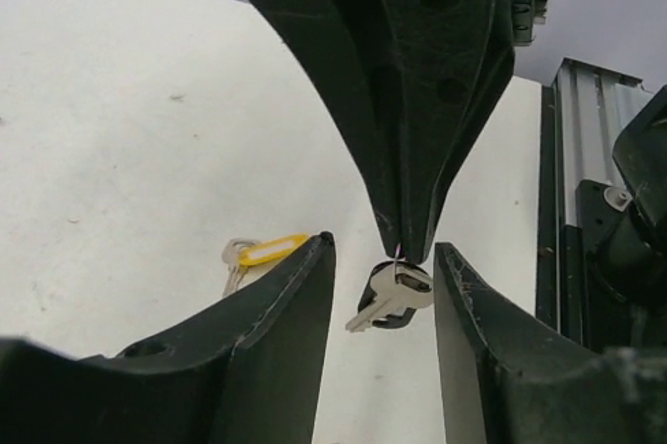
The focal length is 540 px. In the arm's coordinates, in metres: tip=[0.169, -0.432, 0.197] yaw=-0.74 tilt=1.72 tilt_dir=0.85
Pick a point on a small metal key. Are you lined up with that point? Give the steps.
Small metal key: pixel (399, 286)
Spot straight below the gripper: (380, 250)
Offset right in the picture: about 0.012 m
Offset up in the picture: about 0.019 m (as if seen from straight overhead; perspective puts the point's pixel below the landing spot)
Picture right, in the arm's axes = (cos(yaw), sin(yaw)) = (cos(-0.74), sin(-0.74)) = (0.738, -0.674)
Picture up, in the arm's axes = (-sin(yaw), cos(yaw)) = (0.674, 0.738)
Move = offset right * picture right + offset up * picture up = 0.012 * (0.738, -0.674) + 0.019 * (0.674, 0.738) = (0.022, 0.006) m
New position = tip + move = (0.169, -0.432) + (0.022, 0.006) = (0.191, -0.426) m
Length of the move = sqrt(0.022^2 + 0.006^2) = 0.023 m
Lined up (within 0.02 m)? 0.023 >= 0.02, so no
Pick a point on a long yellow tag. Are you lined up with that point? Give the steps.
Long yellow tag: pixel (272, 250)
Spot straight below the gripper: (380, 250)
Offset right in the picture: about -0.049 m
Offset up in the picture: about 0.131 m
Picture right, in the arm's axes = (cos(yaw), sin(yaw)) = (cos(-0.74), sin(-0.74)) = (0.738, -0.674)
Picture up, in the arm's axes = (-sin(yaw), cos(yaw)) = (0.674, 0.738)
Move = offset right * picture right + offset up * picture up = -0.049 * (0.738, -0.674) + 0.131 * (0.674, 0.738) = (0.052, 0.130) m
New position = tip + move = (0.169, -0.432) + (0.052, 0.130) = (0.221, -0.302) m
Length of the move = sqrt(0.052^2 + 0.130^2) = 0.140 m
Lined up (within 0.02 m)? 0.140 >= 0.02, so no
